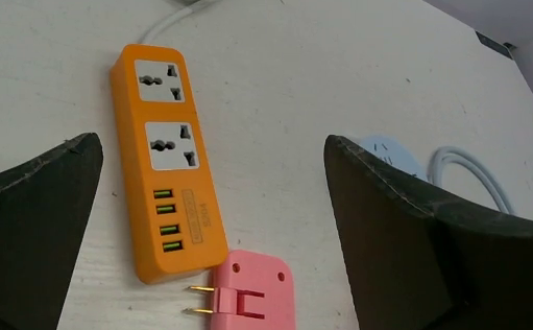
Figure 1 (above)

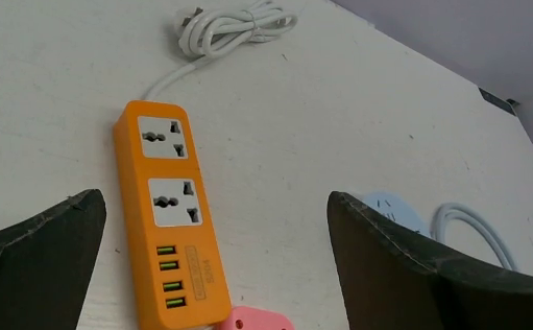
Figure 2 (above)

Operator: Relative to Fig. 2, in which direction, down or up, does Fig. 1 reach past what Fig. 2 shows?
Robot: down
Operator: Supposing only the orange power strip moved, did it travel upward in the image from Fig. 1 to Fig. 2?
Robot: no
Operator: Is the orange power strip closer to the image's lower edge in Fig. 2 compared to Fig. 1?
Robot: yes
